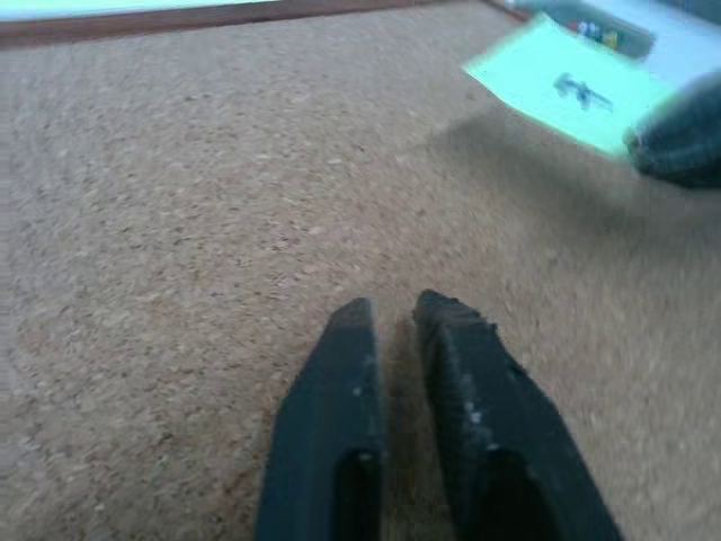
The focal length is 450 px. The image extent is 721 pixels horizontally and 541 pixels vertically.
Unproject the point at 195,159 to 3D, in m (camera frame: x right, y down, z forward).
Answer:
(-0.053, -0.038, 0.141)

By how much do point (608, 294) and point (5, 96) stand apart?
0.667 ft

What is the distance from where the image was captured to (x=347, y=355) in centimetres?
7.4

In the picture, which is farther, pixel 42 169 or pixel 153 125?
pixel 153 125

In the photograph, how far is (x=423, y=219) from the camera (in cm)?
14.2

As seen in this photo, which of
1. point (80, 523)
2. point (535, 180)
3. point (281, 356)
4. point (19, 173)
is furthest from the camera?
point (535, 180)

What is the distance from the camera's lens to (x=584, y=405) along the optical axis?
0.350ft

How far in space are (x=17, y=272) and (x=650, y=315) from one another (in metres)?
0.171

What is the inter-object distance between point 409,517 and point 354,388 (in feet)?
0.116

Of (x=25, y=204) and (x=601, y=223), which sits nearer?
(x=25, y=204)

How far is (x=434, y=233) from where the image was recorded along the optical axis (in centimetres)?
13.8

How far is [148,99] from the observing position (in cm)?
15.8

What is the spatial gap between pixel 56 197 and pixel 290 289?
2.74 inches

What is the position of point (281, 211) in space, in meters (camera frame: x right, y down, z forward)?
(-0.024, -0.020, 0.132)

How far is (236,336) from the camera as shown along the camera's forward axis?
0.336ft

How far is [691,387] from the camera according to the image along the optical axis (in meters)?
0.117

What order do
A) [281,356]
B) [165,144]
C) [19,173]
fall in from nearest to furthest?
1. [281,356]
2. [19,173]
3. [165,144]

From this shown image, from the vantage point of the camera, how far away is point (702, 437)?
0.107m

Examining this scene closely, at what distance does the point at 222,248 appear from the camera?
4.68 inches

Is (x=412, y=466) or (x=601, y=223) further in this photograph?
(x=601, y=223)

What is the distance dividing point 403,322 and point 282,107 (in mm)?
105

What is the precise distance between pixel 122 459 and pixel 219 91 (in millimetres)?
138

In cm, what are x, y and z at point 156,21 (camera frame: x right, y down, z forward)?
(-9.1, -11.4, 19.4)
